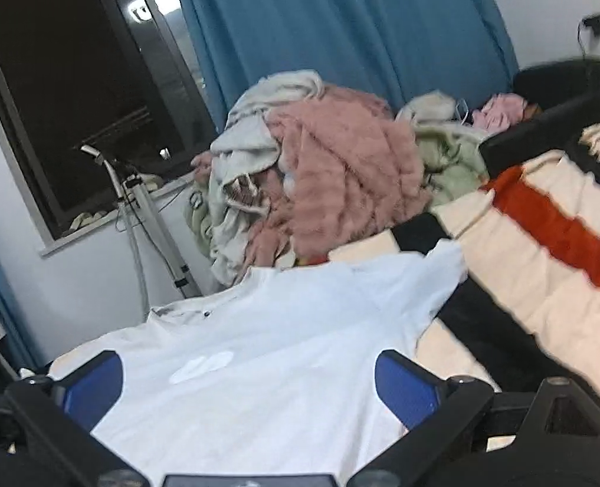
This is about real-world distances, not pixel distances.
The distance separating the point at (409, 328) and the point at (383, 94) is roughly 1502 millimetres.
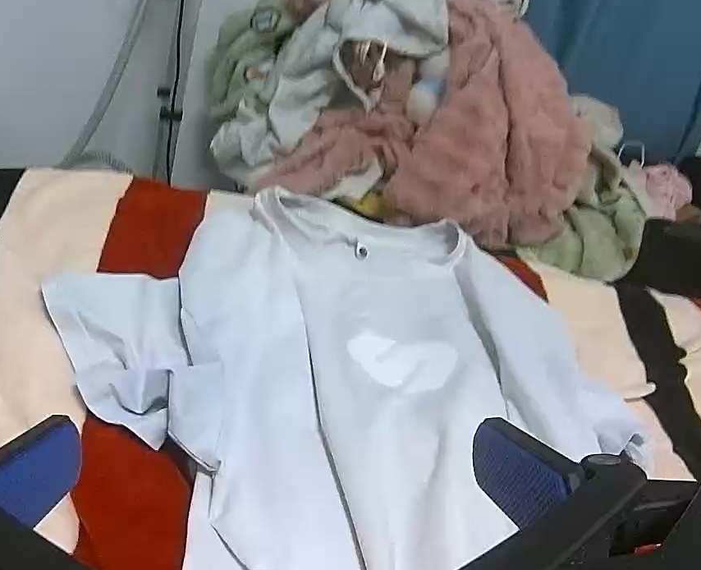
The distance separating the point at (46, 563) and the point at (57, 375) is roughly 362 millimetres.
